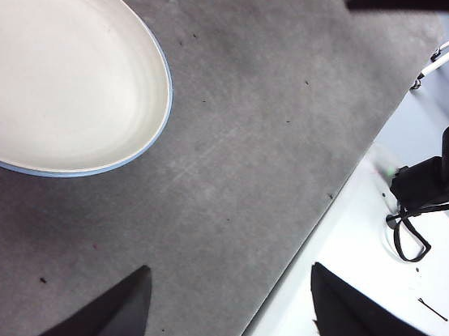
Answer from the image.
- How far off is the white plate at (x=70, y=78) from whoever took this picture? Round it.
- Depth: 13 inches.
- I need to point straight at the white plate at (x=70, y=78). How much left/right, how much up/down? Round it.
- About 6 inches to the left and 2 inches up.
